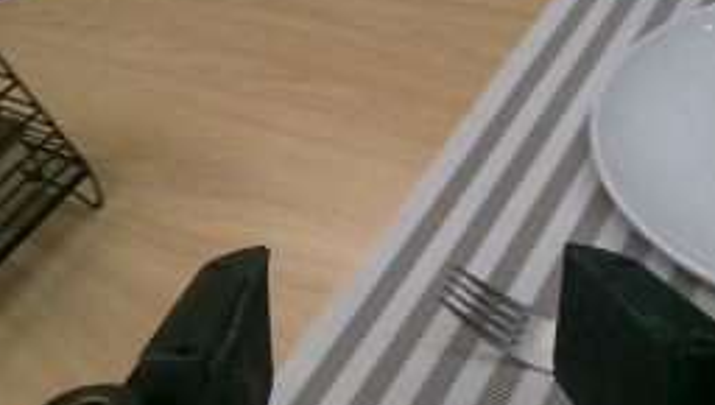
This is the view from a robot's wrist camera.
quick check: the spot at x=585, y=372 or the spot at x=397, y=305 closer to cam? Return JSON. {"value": "spot at x=585, y=372"}
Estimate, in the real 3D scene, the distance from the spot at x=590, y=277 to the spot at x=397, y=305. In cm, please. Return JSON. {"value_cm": 18.8}
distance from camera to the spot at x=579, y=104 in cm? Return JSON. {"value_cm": 32.6}
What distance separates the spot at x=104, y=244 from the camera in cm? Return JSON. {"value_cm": 34.0}
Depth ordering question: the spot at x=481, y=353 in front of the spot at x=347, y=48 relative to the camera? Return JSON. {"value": true}
